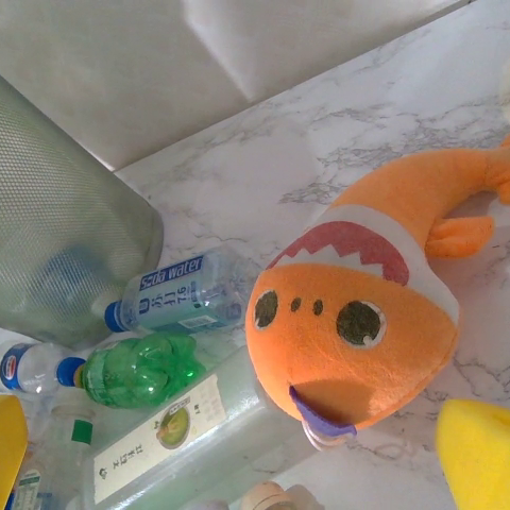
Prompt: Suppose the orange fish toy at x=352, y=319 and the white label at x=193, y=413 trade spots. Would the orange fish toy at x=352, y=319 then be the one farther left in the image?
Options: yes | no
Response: yes

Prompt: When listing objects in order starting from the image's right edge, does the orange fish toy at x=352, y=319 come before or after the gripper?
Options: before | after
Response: before

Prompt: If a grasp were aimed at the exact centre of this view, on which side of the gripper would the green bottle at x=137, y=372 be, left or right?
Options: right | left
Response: left

